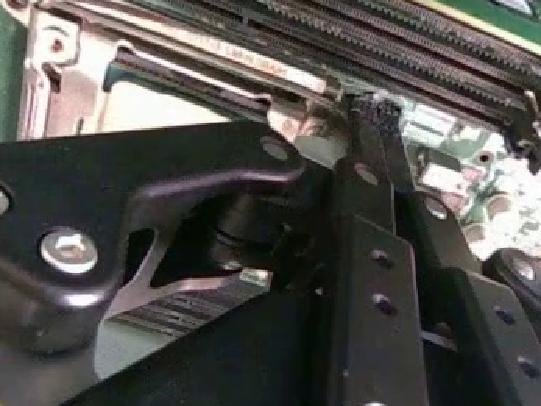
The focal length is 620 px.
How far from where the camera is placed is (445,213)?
0.124 metres

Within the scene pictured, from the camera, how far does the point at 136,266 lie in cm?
9.8

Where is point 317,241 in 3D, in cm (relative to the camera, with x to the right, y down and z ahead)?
(0.8, 0.6, 10.4)

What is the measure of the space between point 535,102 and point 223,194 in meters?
0.083

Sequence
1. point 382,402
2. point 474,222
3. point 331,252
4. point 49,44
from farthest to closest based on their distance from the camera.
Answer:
point 474,222 → point 49,44 → point 331,252 → point 382,402

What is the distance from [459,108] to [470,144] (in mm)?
16

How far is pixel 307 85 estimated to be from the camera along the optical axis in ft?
0.508

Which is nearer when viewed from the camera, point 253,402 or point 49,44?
point 253,402

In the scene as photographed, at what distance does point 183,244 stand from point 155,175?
0.85 inches

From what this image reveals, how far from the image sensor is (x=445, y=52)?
0.140 metres

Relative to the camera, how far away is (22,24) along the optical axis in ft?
0.512

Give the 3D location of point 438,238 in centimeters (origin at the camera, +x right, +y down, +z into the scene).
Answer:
(3.1, 0.6, 11.3)

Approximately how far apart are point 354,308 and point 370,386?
0.013 metres

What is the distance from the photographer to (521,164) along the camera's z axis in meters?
0.164

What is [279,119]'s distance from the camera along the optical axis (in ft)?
0.513

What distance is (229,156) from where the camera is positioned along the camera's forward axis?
0.343 feet

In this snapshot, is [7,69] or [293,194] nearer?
[293,194]

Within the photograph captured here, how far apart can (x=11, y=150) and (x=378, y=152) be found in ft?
0.244

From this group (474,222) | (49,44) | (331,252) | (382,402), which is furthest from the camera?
(474,222)

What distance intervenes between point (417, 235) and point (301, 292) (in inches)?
1.34

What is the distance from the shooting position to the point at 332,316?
0.079 meters

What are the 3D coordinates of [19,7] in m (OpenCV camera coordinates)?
(-0.061, -0.048, 0.153)

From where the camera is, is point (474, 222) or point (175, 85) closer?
point (175, 85)
